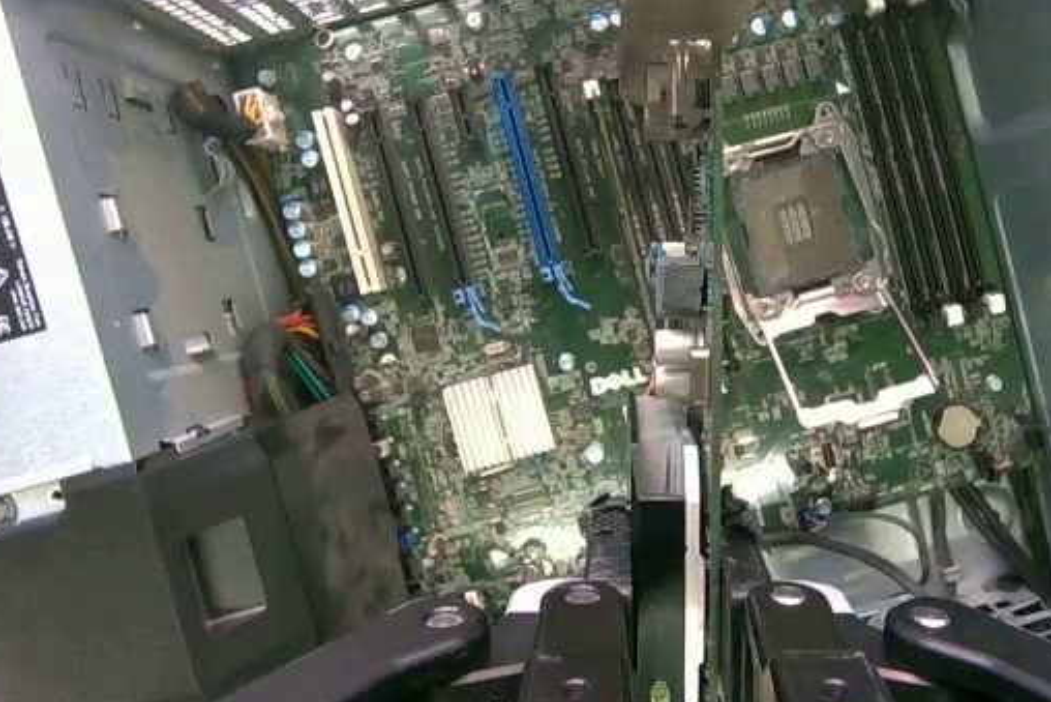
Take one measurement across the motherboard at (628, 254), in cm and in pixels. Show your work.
Physical size ≈ 31.1 cm
Endpoints: (326, 344), (969, 153)
Size in the image = √((969 - 326)² + (344 - 153)²) = 671 px
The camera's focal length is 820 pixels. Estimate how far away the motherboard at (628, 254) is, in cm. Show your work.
Depth = focal length · physical size / size in the image = 820 · 31.1 / 671 = 38.0 cm
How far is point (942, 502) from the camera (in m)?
0.402
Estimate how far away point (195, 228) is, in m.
0.312
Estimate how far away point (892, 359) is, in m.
0.388
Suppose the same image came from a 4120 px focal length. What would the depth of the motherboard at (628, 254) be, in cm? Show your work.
Depth = focal length · physical size / size in the image = 4120 · 31.1 / 671 = 191.0 cm
